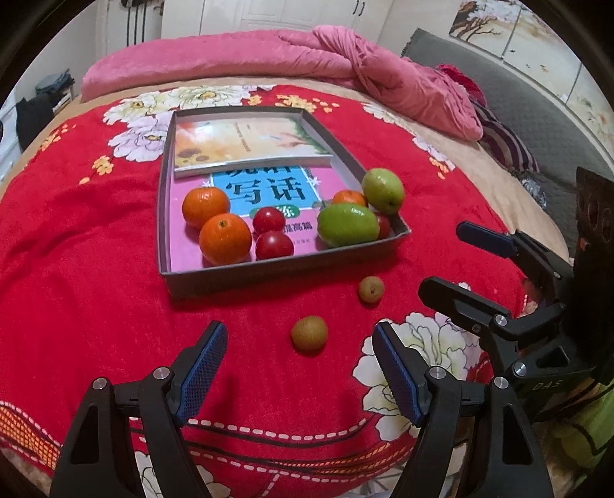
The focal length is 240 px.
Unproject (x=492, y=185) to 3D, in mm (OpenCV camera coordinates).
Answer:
(532, -216, 478)

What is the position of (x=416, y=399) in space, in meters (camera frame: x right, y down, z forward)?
(0.040, 0.048, 0.065)

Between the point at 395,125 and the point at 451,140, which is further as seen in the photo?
the point at 451,140

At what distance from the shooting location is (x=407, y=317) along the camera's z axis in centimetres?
20.0

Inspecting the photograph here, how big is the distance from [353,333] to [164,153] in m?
0.261

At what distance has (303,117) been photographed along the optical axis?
1.162ft

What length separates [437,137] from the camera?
22.12 inches

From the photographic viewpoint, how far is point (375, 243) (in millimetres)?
195

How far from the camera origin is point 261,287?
184 mm

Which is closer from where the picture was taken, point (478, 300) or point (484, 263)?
point (478, 300)

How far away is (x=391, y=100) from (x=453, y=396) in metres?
0.776

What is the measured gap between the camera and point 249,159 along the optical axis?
25.0 centimetres

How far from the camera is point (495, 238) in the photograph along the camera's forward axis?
14.5 centimetres

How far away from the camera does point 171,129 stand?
24.9 cm

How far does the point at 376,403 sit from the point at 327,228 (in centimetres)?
14.9

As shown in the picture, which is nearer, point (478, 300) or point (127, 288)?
point (478, 300)

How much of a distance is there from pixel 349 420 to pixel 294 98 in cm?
53.5

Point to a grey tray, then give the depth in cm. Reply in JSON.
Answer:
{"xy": [280, 274], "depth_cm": 18.3}
